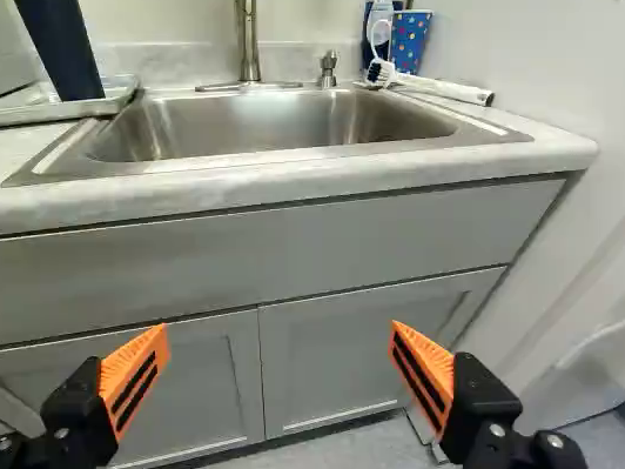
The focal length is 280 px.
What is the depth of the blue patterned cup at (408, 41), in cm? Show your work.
Real size ≈ 7.7 cm
Edge pixels: (392, 40), (426, 43)
Apparent size = √((426 - 392)² + (43 - 40)²) = 34 px
Distance = focal length · real size / apparent size = 280 · 7.7 / 34 = 63.4 cm
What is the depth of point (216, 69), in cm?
71.2
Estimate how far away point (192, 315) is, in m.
0.42
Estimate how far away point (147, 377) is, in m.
0.16
